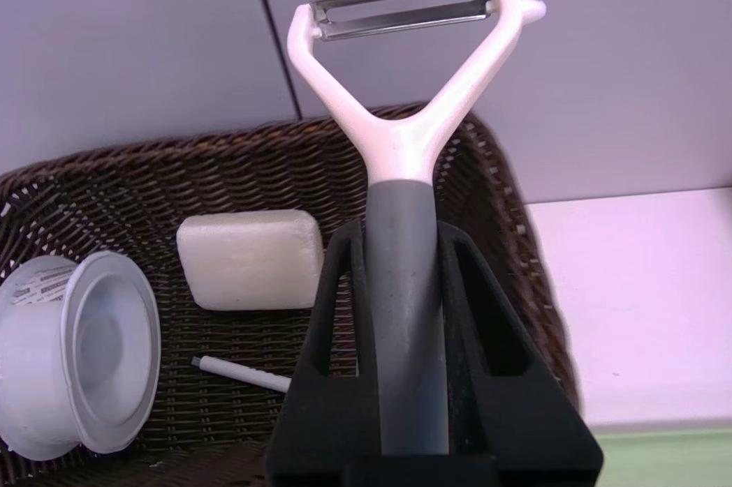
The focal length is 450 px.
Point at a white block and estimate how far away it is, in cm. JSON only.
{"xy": [249, 252], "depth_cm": 28.2}
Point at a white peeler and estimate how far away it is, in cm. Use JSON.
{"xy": [401, 144], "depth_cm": 12.1}
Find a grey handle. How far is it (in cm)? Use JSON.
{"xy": [401, 218], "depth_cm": 11.5}
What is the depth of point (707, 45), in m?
0.231
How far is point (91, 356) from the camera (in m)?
0.239
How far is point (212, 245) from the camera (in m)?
0.281
